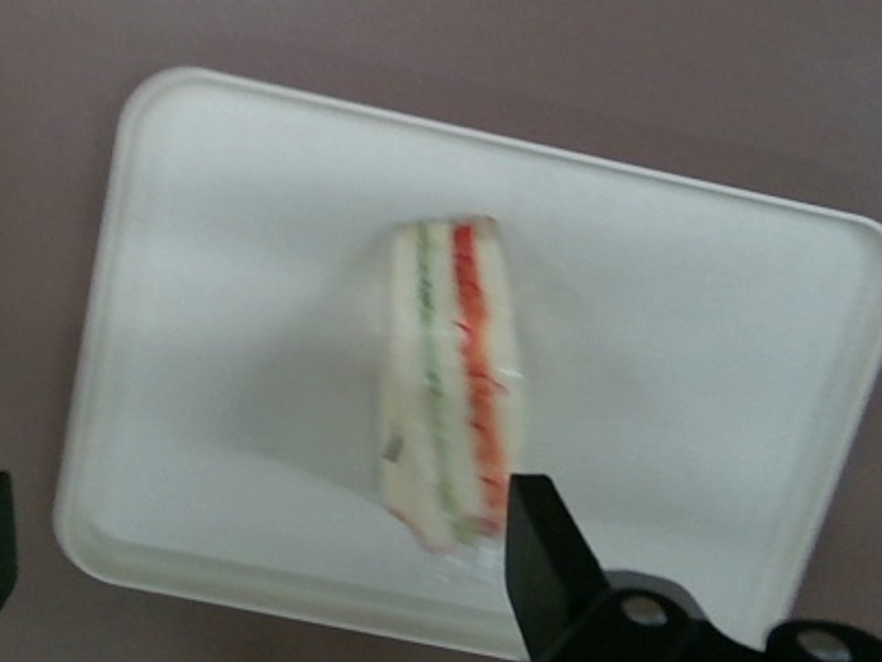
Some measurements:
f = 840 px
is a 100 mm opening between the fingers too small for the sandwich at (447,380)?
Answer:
no
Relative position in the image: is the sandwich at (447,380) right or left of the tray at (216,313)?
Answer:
right
